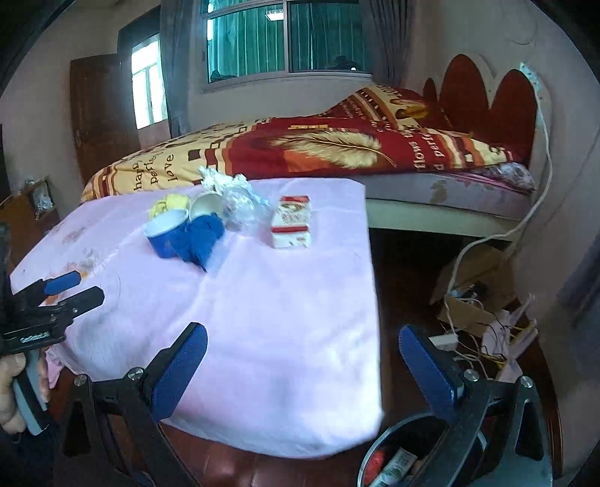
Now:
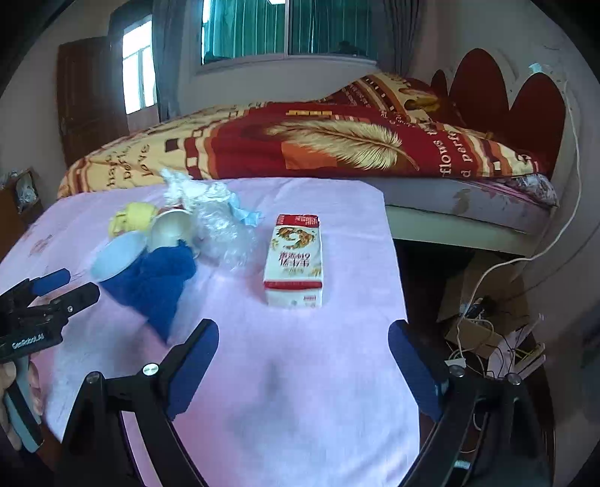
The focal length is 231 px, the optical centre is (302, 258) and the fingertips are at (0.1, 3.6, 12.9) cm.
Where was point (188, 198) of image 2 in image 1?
[219, 185]
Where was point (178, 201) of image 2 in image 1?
[212, 187]
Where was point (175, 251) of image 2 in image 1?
[210, 218]
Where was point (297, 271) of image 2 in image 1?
[292, 222]
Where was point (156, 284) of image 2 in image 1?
[199, 233]
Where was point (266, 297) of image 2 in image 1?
[272, 241]
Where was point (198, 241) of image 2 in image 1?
[226, 212]
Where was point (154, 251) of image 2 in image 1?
[196, 218]
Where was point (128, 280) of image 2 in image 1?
[176, 235]
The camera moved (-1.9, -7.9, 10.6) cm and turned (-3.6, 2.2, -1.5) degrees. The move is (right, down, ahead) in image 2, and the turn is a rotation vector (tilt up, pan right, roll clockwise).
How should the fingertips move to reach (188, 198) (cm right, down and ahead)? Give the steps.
Same point in image 1: (219, 185)
Lens distortion: too large to triangulate
Estimated depth ≈ 23.1 cm
Right of the camera ≈ -12.9 cm
Down from the camera ≈ -6.7 cm
Offset = (right, down, depth) − fingertips = (-12.9, -6.7, 23.1) − (0.1, 3.6, 12.9) = (-13.0, -10.3, 10.2) cm
Between the fingers? no
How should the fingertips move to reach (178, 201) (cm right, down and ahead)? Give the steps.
Same point in image 1: (212, 187)
Lens distortion: too large to triangulate
Estimated depth ≈ 23.1 cm
Right of the camera ≈ -14.3 cm
Down from the camera ≈ -6.5 cm
Offset = (right, down, depth) − fingertips = (-14.3, -6.5, 23.1) − (0.1, 3.6, 12.9) = (-14.4, -10.1, 10.2) cm
Between the fingers? no
